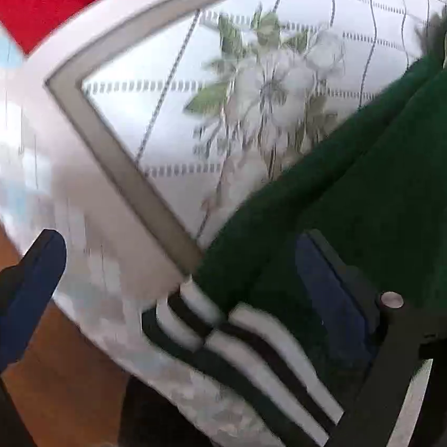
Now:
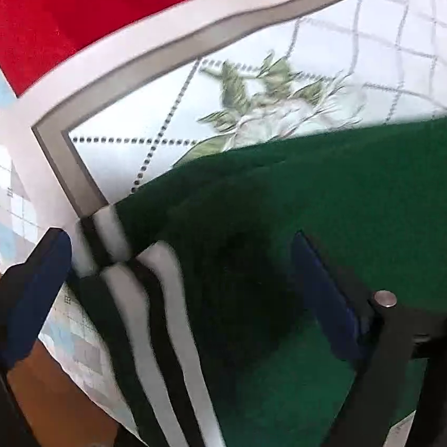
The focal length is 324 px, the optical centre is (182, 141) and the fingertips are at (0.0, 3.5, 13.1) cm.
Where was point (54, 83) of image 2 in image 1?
[62, 38]
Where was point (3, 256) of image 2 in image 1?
[13, 219]
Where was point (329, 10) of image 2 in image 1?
out of view
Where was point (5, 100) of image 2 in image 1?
[11, 61]
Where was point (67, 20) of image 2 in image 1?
out of view
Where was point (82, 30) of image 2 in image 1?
out of view
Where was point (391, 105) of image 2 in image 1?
[368, 54]
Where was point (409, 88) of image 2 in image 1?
[383, 38]
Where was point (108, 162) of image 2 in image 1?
[122, 109]
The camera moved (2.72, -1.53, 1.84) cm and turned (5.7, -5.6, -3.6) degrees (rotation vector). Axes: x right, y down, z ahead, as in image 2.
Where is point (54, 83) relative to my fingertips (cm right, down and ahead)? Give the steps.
In image 1: (62, 38)
Lens distortion: large, but it has little effect on this depth
With the camera's turn undone = (62, 38) rotated by (-5.7, 5.6, 3.6) degrees = (105, 69)
Parallax in x = 105 - 54 = 51 px
Pixels from centre = 105 - 182 = -77 px
Depth = (focal length * move right - pixels from centre * move ahead) / parallax = (324 * 2.72 - (-77) * 1.84) / 51 = (881.28 - (-141.68)) / 51 = 1022.96 / 51 = 20.1 cm
Right of the camera ≈ -8.5 cm
Down from the camera ≈ -3.8 cm
Offset = (right, down, depth) - fingertips = (-8.5, -3.8, 20.1) - (0.0, 3.5, 13.1) = (-8.5, -7.3, 7.0) cm
If I closed now, would that point be between the fingertips? no
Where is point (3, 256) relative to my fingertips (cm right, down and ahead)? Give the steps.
In image 1: (13, 219)
Lens distortion: too large to triangulate
Estimated depth ≈ 21.9 cm
Right of the camera ≈ -14.4 cm
Down from the camera ≈ 9.3 cm
Offset = (right, down, depth) - fingertips = (-14.4, 9.3, 21.9) - (0.0, 3.5, 13.1) = (-14.4, 5.8, 8.8) cm
If I closed now, would that point be between the fingertips? no
